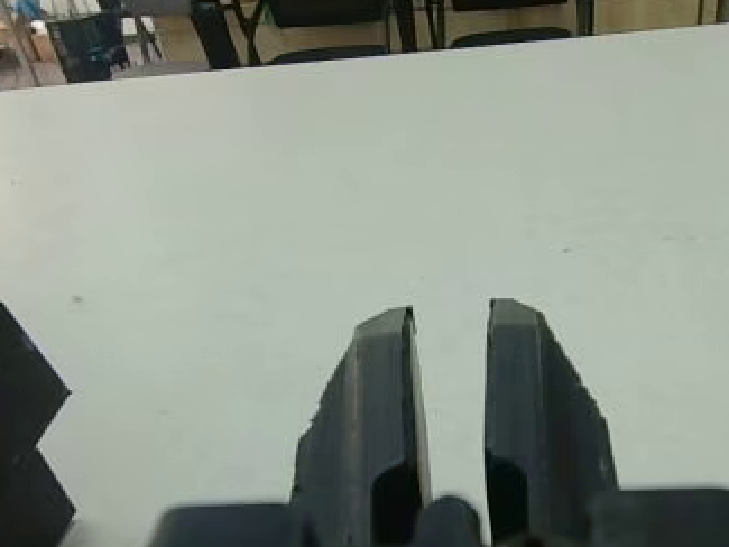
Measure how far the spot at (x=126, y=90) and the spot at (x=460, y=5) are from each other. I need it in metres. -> 2.043
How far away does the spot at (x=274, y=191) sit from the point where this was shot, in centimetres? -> 34.2
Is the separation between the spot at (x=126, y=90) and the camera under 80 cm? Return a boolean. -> True
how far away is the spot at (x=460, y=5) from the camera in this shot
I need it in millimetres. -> 2425
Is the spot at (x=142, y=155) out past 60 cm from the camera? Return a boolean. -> False
